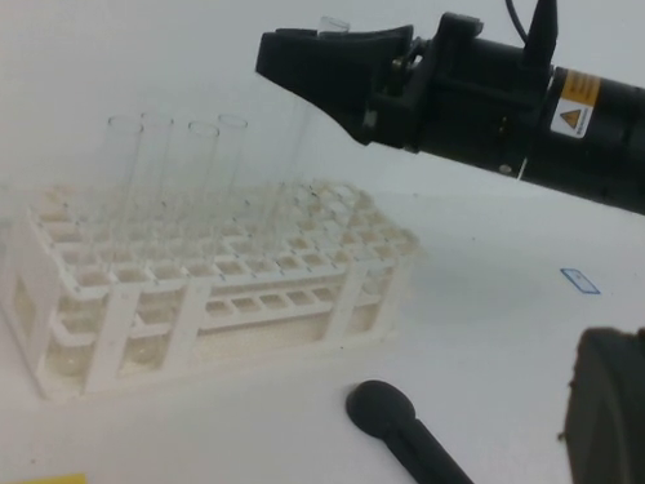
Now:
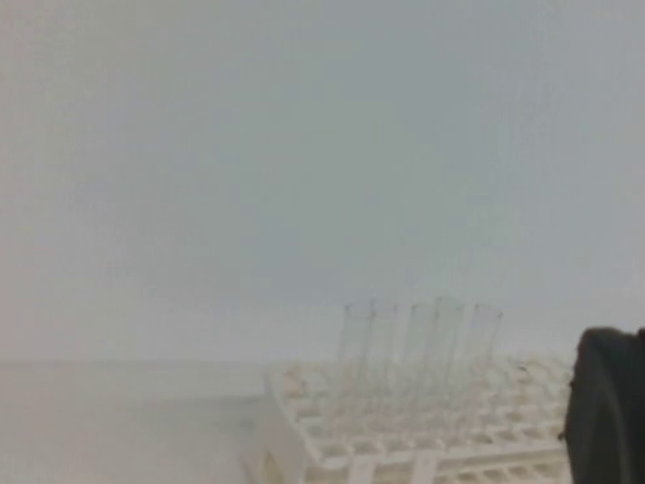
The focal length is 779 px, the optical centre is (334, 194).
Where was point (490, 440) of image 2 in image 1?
[271, 266]
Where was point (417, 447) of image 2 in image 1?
[190, 273]
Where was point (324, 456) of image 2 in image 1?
[80, 284]
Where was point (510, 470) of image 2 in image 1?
[288, 295]
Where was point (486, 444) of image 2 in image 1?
[266, 270]
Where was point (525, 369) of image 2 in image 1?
[316, 195]
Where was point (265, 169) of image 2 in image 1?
out of view
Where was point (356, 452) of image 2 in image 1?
[120, 280]
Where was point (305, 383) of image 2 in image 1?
[64, 205]
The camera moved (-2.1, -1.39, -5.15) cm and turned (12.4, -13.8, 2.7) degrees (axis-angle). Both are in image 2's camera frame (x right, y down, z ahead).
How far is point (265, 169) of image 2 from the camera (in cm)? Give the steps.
Same point in image 1: out of view, so can't triangulate
Depth by eye ≈ 62.0 cm
